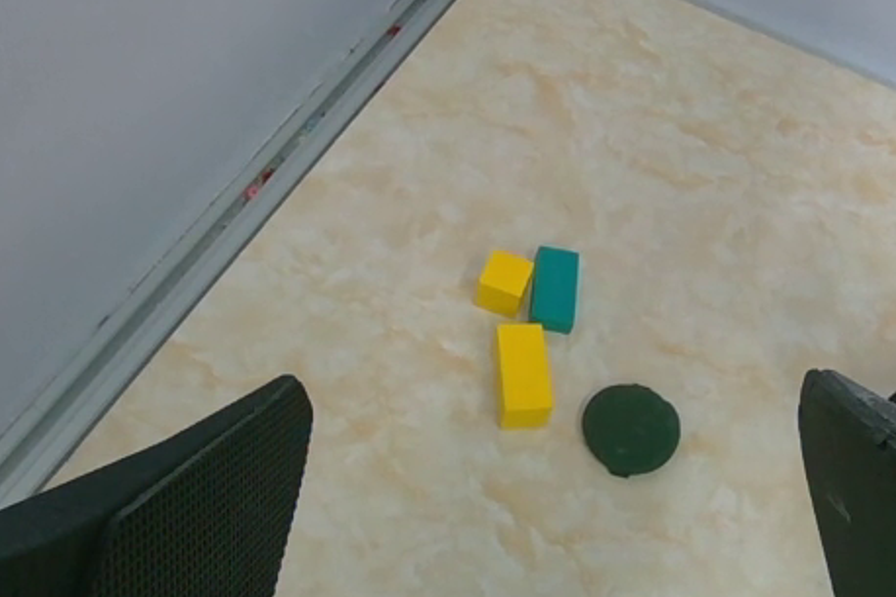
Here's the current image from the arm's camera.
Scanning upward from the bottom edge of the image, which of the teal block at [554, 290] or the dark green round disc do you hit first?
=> the dark green round disc
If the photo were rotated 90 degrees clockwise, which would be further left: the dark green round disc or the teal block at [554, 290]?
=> the dark green round disc
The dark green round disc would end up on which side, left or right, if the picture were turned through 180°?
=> left
